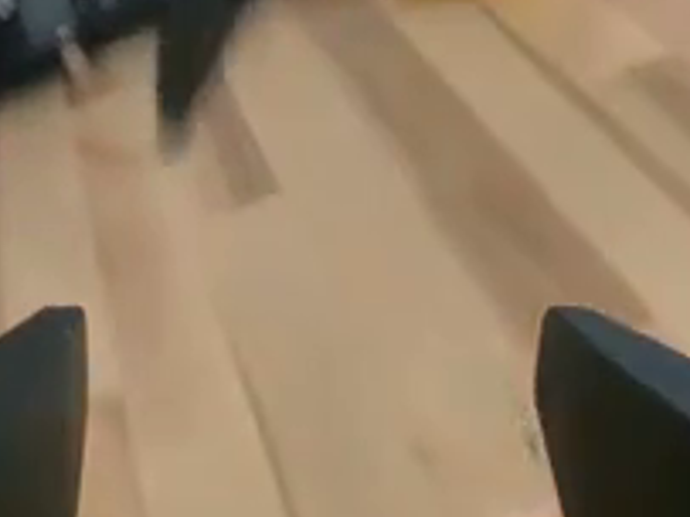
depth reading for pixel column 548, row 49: 20 in
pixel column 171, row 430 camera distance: 15 in
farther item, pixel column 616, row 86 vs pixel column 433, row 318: pixel column 616, row 86
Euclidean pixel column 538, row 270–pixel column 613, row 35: 6 in
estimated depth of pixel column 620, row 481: 4 in
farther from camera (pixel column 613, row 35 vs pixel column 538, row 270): pixel column 613, row 35
